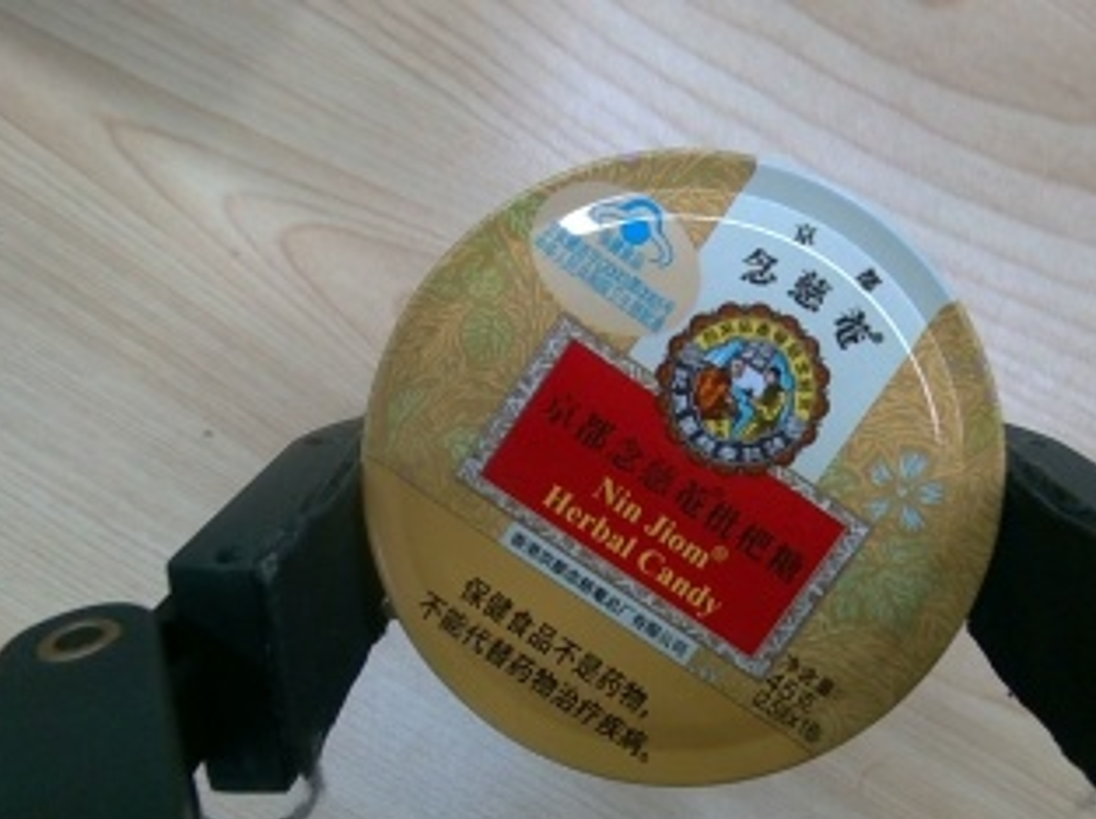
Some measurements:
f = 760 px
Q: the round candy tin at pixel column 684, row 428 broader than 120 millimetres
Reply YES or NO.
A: NO
